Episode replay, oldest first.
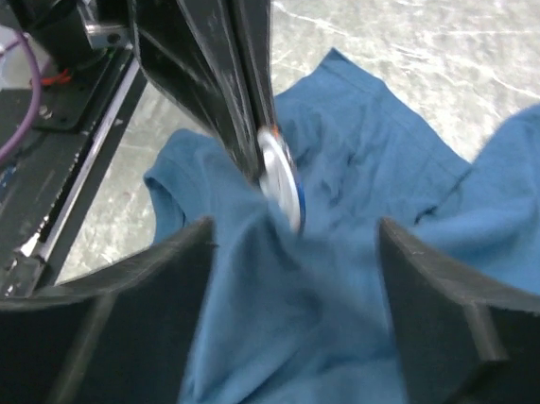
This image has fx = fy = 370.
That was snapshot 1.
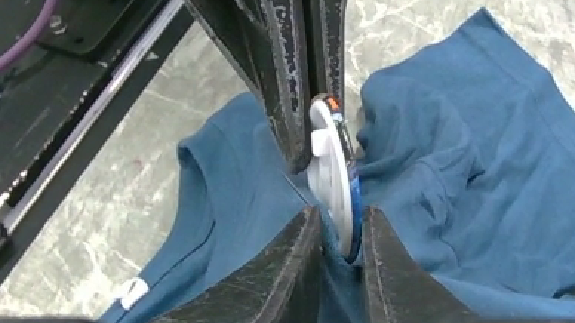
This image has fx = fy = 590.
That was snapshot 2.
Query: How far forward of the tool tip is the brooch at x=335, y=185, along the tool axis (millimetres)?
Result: 6
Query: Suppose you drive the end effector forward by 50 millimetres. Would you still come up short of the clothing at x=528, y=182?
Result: Yes
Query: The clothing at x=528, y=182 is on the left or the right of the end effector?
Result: right
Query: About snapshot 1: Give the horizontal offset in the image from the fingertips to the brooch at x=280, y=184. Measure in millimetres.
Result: left by 6
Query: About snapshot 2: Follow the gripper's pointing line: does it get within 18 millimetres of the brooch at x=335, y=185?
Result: Yes
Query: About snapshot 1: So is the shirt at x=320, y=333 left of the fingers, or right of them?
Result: right
